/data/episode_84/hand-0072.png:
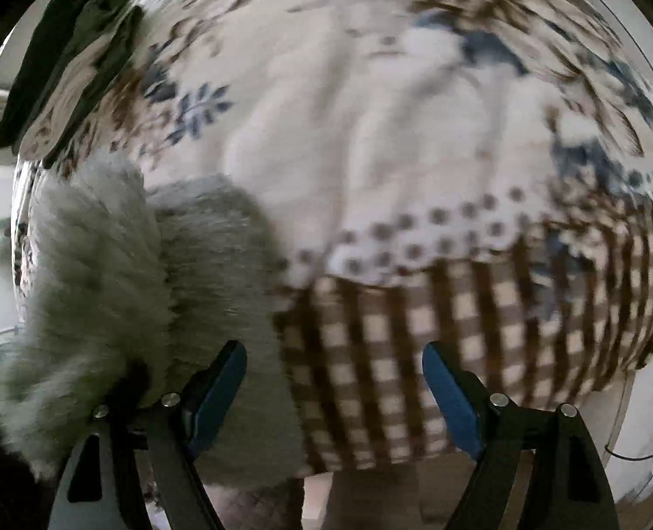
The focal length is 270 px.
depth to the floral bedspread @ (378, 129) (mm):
126
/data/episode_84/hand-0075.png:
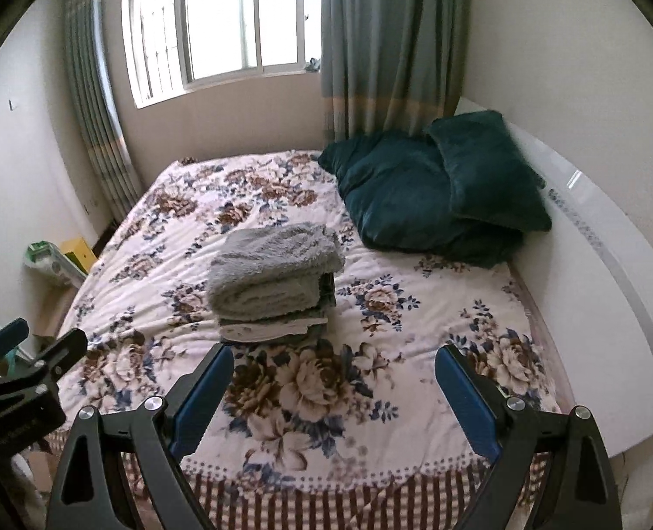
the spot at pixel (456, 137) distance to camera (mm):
917
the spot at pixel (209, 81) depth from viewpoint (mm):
1381
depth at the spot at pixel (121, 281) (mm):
802
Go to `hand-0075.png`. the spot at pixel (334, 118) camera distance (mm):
1450
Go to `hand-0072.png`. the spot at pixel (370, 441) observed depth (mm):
139
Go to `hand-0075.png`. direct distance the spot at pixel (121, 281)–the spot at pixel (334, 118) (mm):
1427
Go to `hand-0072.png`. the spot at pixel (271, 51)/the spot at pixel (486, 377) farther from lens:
spot at pixel (271, 51)
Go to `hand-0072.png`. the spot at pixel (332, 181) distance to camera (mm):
133
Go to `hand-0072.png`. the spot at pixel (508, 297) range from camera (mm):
113
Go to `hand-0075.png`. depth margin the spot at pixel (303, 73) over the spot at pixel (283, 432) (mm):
827
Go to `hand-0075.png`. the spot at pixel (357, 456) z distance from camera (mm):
462
